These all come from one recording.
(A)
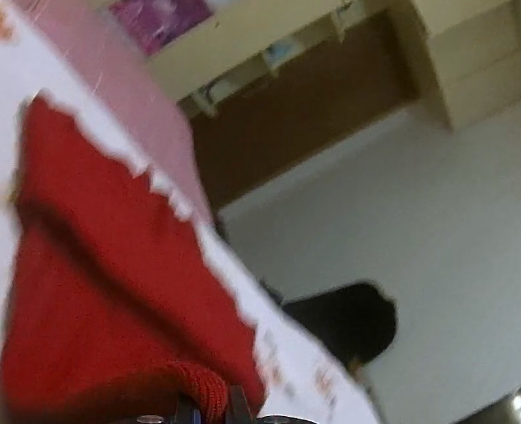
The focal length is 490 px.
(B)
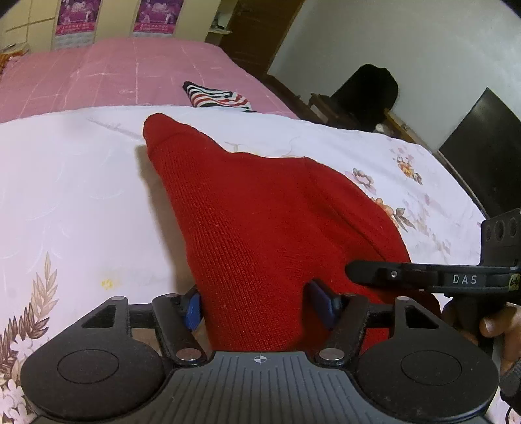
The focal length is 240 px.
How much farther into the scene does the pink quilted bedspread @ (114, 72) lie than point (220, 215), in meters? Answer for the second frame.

0.58 m

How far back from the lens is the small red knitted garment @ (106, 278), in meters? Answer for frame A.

0.35 m

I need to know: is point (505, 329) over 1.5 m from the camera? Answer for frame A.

Yes

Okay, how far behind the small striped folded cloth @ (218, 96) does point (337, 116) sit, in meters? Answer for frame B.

0.98 m

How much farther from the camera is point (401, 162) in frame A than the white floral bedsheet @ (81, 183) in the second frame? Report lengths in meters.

3.37 m

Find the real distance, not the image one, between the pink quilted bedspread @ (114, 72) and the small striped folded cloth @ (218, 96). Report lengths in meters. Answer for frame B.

0.47 m

